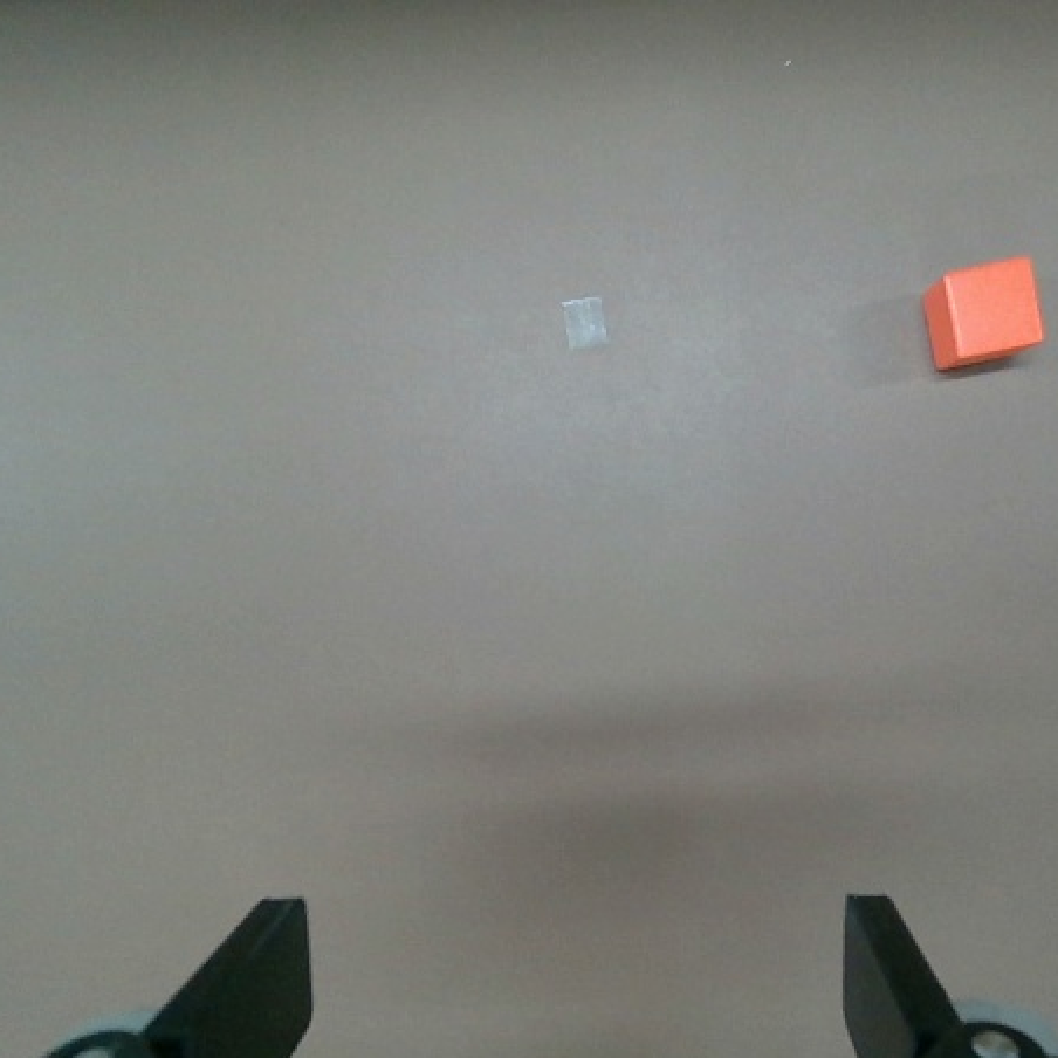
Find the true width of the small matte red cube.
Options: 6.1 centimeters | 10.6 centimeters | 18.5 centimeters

6.1 centimeters

